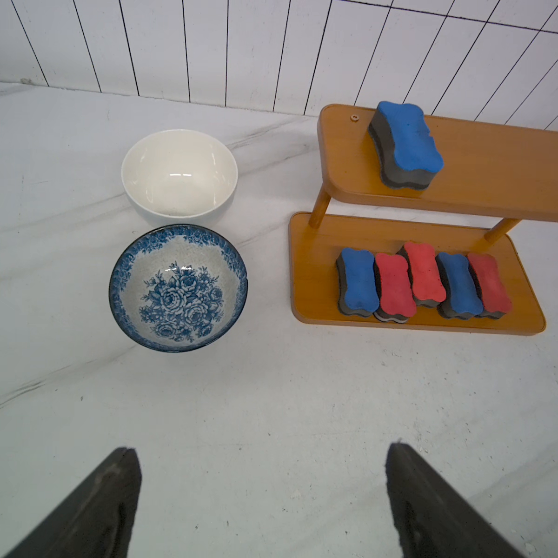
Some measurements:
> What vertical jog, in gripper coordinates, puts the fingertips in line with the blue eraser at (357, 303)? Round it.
down by 0.07 metres
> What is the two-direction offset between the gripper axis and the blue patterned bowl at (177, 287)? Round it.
left by 0.08 metres and down by 0.06 metres
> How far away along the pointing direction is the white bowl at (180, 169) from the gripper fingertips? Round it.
about 0.32 metres
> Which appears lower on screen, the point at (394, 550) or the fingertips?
the point at (394, 550)
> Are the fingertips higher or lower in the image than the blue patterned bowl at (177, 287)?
lower
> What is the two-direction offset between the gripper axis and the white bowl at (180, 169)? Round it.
left by 0.09 metres and up by 0.03 metres
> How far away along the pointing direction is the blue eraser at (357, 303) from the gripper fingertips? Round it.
about 0.21 metres
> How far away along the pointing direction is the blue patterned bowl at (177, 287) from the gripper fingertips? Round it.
about 0.22 metres
